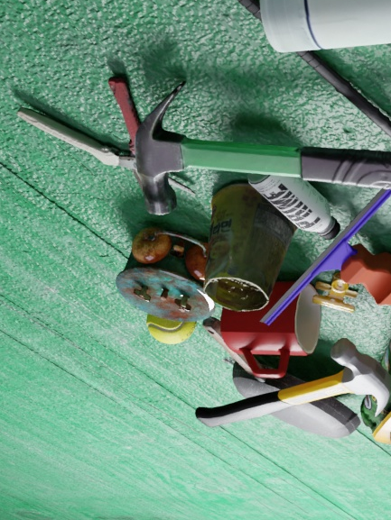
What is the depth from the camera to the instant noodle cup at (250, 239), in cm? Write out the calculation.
Opposite edges: (245, 182), (245, 311)
Actual size across the line of sight ≈ 13.5 cm
Size in pixels = 311 - 182 = 129 px
Focal length ≈ 830 px
Depth = focal length × actual size / size in pixels = 830 × 13.5 / 129 = 86.9 cm
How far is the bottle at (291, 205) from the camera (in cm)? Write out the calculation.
Opposite edges: (257, 175), (330, 239)
Actual size across the line of sight ≈ 9.7 cm
Size in pixels = √((330 - 257)² + (239 - 175)²) = 97 px
Depth = focal length × actual size / size in pixels = 830 × 9.7 / 97 = 83.0 cm
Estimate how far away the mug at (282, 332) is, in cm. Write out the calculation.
Opposite edges: (220, 326), (320, 326)
Actual size across the line of sight ≈ 12.0 cm
Size in pixels = 320 - 220 = 100 px
Depth = focal length × actual size / size in pixels = 830 × 12.0 / 100 = 99.6 cm
